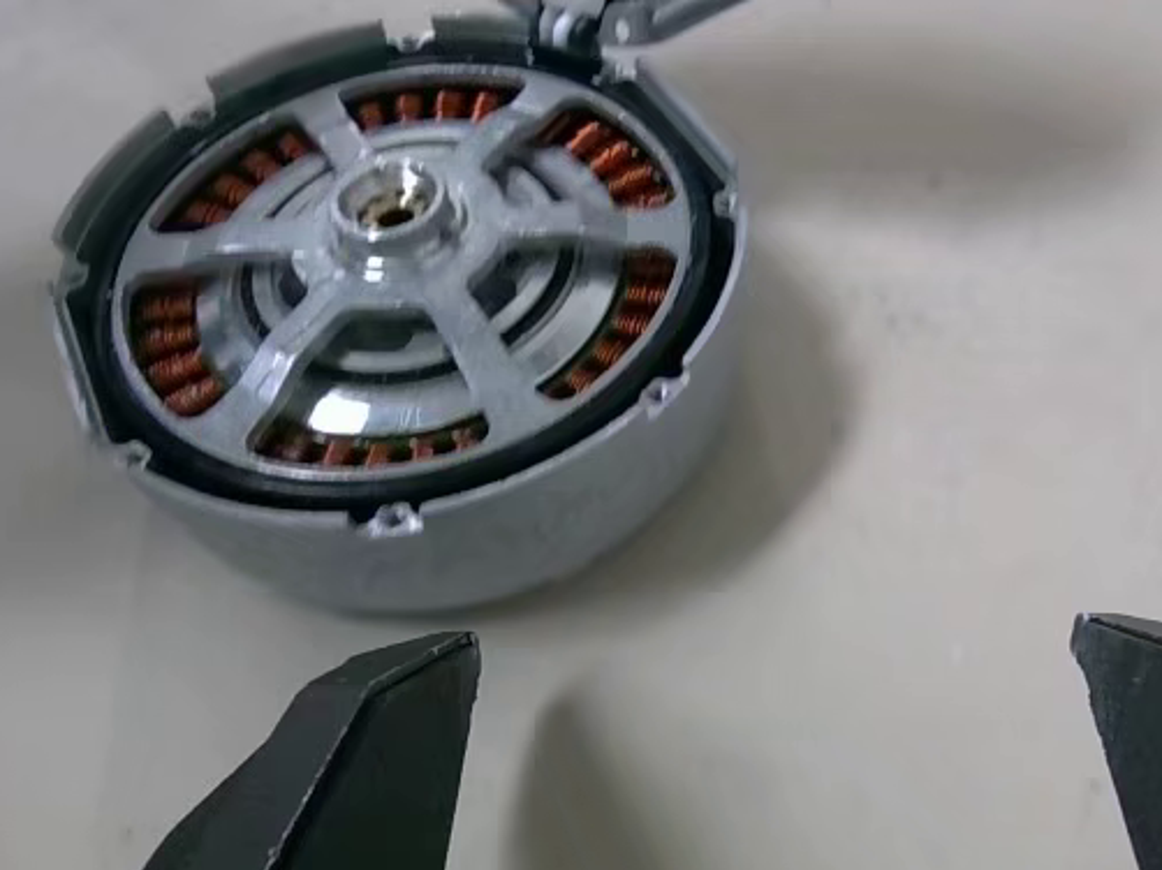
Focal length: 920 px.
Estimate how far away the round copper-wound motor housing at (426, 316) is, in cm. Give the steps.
Physical size ≈ 8.9 cm
Edge pixels: (59, 316), (734, 316)
Size in pixels = 734 − 59 = 675 px
Distance from the camera = focal length × physical size ÷ size in pixels = 920 × 8.9 ÷ 675 = 12.1 cm
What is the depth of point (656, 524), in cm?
13.4
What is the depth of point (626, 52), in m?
0.141
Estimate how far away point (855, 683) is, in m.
0.121
